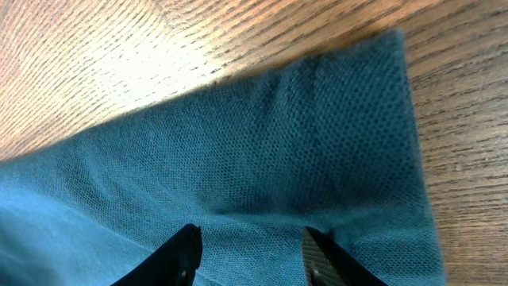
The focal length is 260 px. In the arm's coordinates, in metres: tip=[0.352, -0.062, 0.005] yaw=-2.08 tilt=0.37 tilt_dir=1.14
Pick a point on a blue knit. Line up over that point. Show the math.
Blue knit: pixel (278, 153)
Where the gripper would land: (259, 220)
Gap right in the image: about 0.006 m
Gap up in the image: about 0.032 m
Image right, in the arm's axes = (cos(yaw), sin(yaw)) = (cos(-2.08), sin(-2.08)) = (-0.487, -0.873)
Image up, in the arm's axes = (-sin(yaw), cos(yaw)) = (0.873, -0.487)
Move = gap right * image right + gap up * image up = 0.006 * (-0.487, -0.873) + 0.032 * (0.873, -0.487) = (0.025, -0.021) m
Target = tip + move = (0.352, -0.062) + (0.025, -0.021) = (0.377, -0.083) m
Distance to move = sqrt(0.025^2 + (-0.021)^2) = 0.033 m
Lined up to begin with (within 0.02 m)? 0.033 >= 0.02, so no
